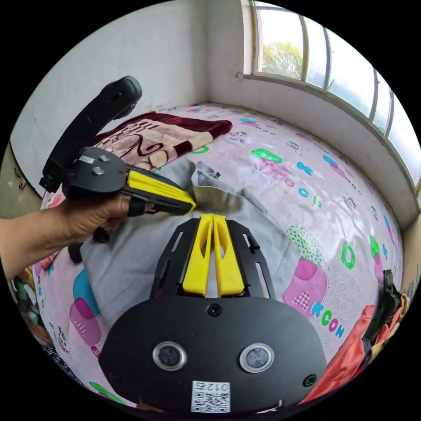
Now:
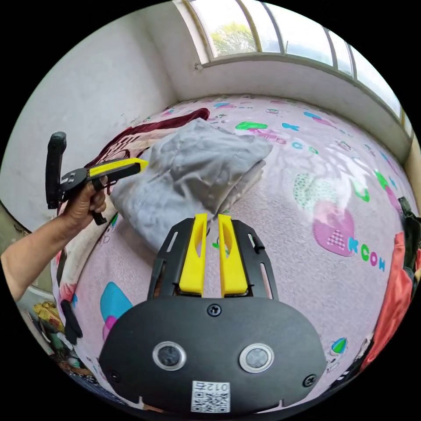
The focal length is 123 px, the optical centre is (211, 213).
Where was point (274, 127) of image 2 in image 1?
[288, 164]
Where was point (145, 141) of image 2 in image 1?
[161, 135]
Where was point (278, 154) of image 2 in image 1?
[281, 197]
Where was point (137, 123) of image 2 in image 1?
[161, 110]
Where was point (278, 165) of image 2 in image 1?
[276, 210]
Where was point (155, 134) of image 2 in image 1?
[172, 130]
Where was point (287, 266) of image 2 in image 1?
hidden
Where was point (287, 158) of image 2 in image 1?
[288, 204]
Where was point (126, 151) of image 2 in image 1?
[140, 137]
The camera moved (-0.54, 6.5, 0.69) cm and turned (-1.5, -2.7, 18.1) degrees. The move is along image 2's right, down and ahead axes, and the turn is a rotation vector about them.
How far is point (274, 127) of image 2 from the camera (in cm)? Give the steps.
Same point in image 1: (288, 164)
Lens distortion: too large to triangulate
Depth: about 47.1 cm
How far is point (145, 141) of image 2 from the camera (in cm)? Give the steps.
Same point in image 1: (161, 135)
Lens distortion: too large to triangulate
Depth: about 60.6 cm
